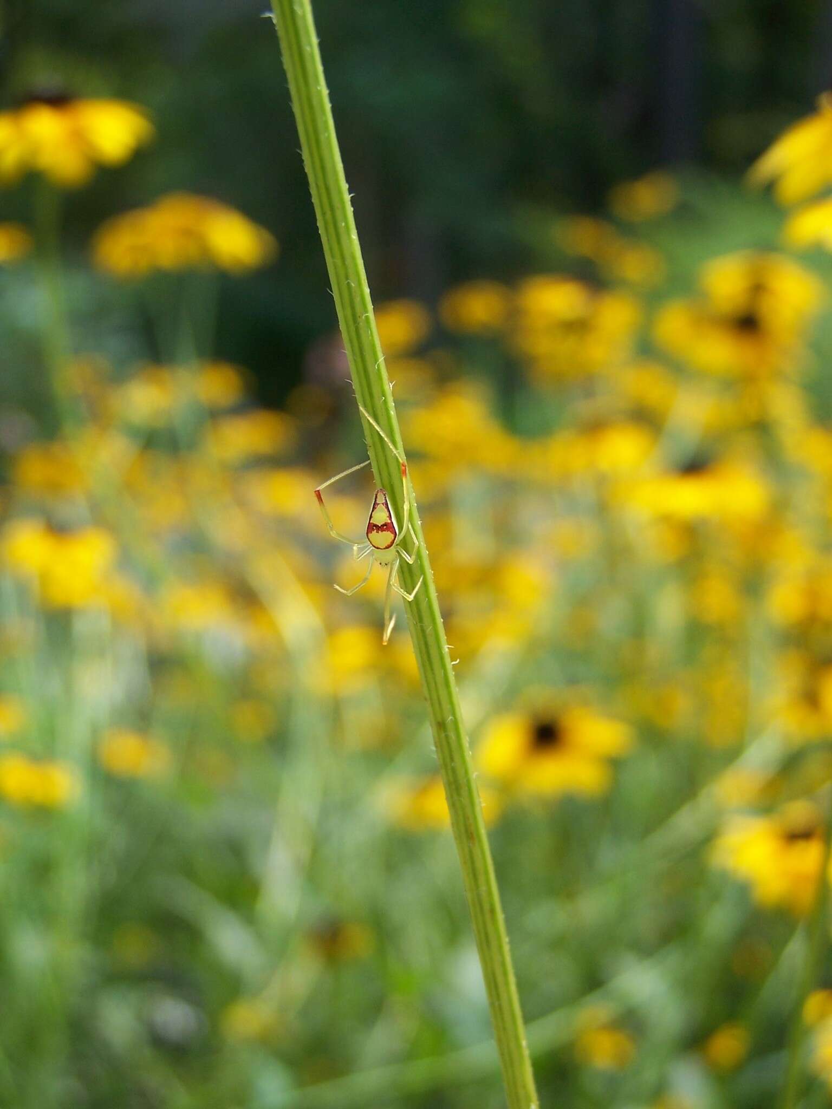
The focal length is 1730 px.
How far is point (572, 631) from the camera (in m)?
0.751
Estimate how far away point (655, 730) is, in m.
0.664
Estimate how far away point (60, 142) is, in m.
0.524
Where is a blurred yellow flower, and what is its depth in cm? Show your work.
Location: (182, 237)
Endpoints: (93, 242), (273, 237)
Span in the image = √((273 - 93)² + (242 - 237)²) = 180 px
Real span ≈ 7.0 cm
Distance from the camera = focal length × real span / span in the image = 1730 × 7.0 / 180 = 67.3 cm
